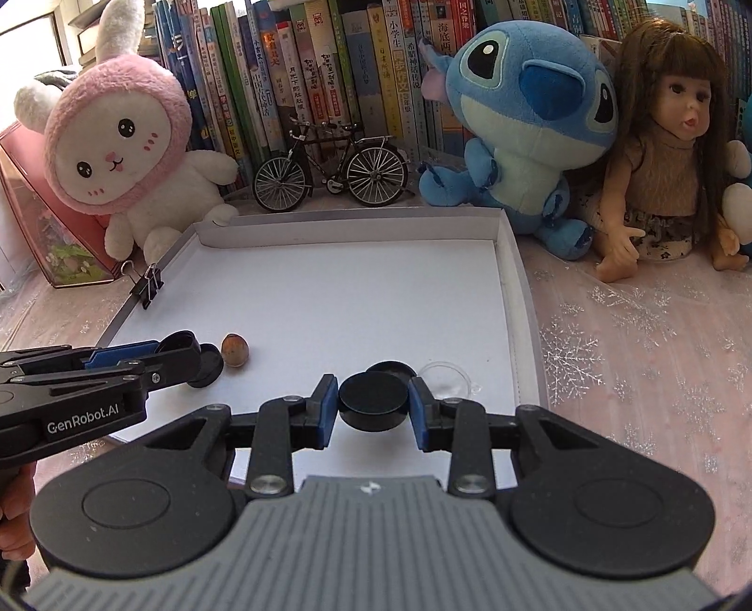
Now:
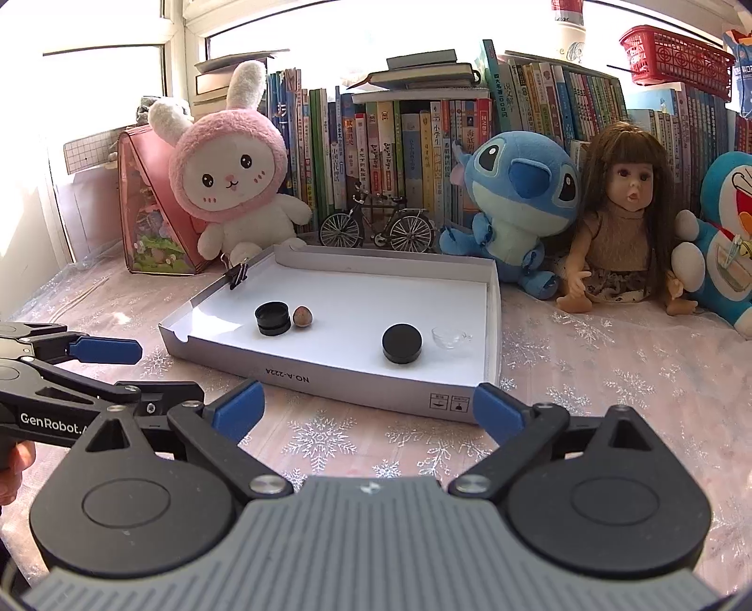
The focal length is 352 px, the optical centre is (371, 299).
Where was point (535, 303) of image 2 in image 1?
[564, 269]
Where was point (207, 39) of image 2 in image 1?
out of view
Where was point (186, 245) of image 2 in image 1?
[93, 249]
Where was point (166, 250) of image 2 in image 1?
[77, 257]
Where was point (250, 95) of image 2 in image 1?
[123, 37]
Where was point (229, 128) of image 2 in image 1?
[94, 91]
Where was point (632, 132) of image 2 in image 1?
[685, 34]
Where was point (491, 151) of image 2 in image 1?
[487, 49]
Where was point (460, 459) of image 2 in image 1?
hidden
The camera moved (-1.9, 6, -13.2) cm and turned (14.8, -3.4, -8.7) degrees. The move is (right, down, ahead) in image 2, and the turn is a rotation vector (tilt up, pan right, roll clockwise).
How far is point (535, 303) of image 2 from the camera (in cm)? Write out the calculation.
Match in image 1: (564, 269)
Lens distortion: too large to triangulate
Estimated depth ≈ 36.4 cm
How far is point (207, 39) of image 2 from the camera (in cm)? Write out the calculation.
Match in image 1: out of view, so can't triangulate
Estimated depth ≈ 66.2 cm
